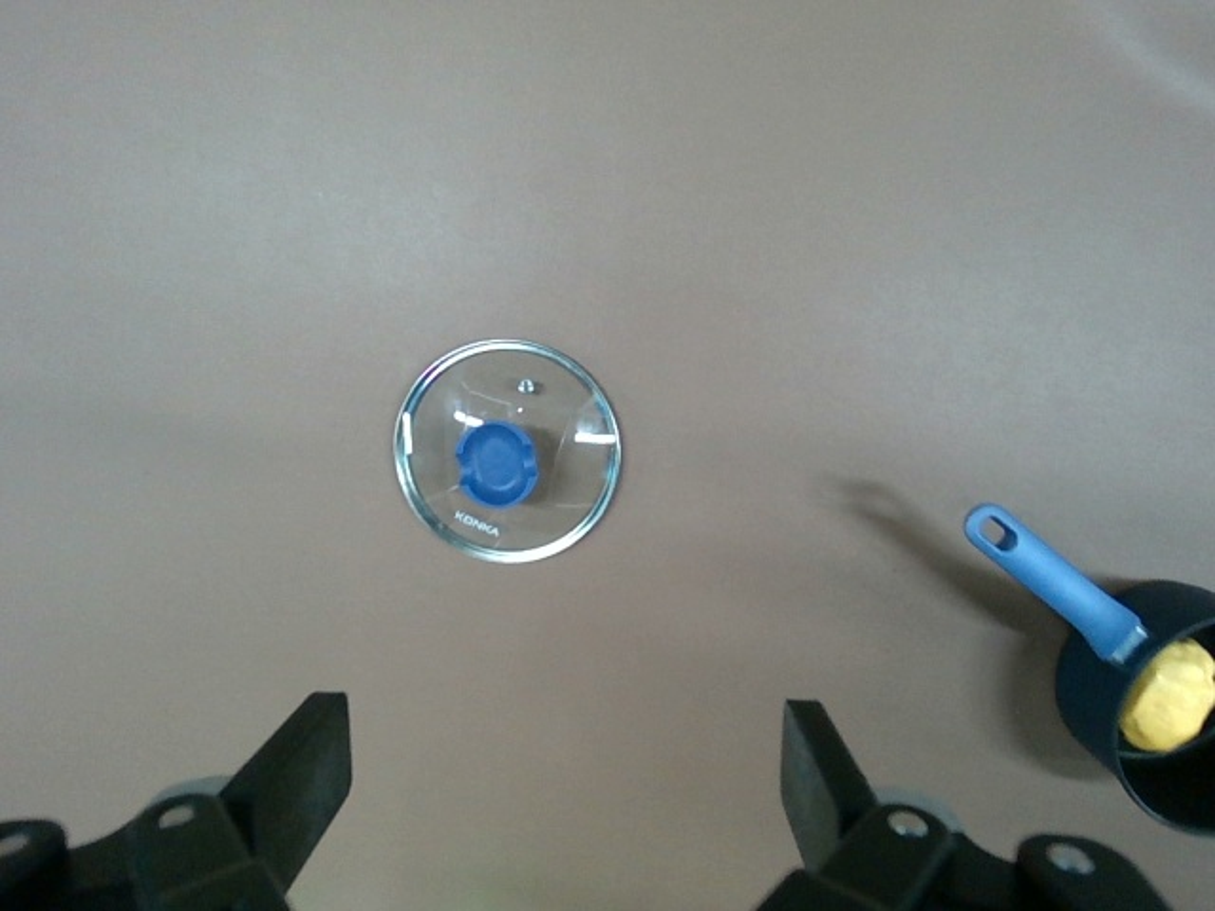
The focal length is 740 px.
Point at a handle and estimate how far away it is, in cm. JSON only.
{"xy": [1111, 631], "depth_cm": 49.7}
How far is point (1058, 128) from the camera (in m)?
0.52
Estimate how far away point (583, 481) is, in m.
0.57
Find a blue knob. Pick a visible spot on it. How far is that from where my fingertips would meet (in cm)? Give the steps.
Where the fingertips would meet: pixel (567, 741), depth ≈ 16.4 cm
Blue knob: pixel (496, 454), depth ≈ 51.6 cm
Ahead = object depth - fingertip depth = 51.6 - 16.4 = 35.2 cm
Right of the fingertips ≈ -7.2 cm
Down from the fingertips ≈ -6.9 cm
Straight-line distance = √(ahead² + right² + down²) = √(35.2² + (-7.2)² + (-6.9)²) = 36.6 cm
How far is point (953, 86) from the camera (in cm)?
51.7
